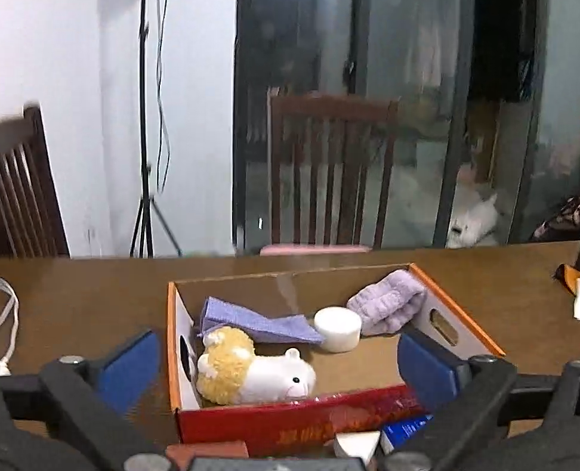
Q: What's the camera's distance to the surface at [442, 198]? A rough figure will do.
A: It's roughly 2.4 m from the lens.
Q: What's the camera's distance to the surface at [287, 80]? A rough figure will do.
A: Close to 2.1 m.
Q: Depth comparison between the surface at [451, 458] and the surface at [267, 258]: which is farther?
A: The surface at [267, 258] is more distant.
Q: Estimate the camera's range to the surface at [480, 293]. A rough figure will do.
A: The camera is 0.7 m from the surface at [480, 293].
Q: Work out how far the surface at [267, 258] is from the surface at [287, 80]. A rough figure will do.
A: Around 1.5 m.
Q: What's the distance to the surface at [547, 85] from the camera position? A rough figure will do.
A: Looks like 2.2 m.
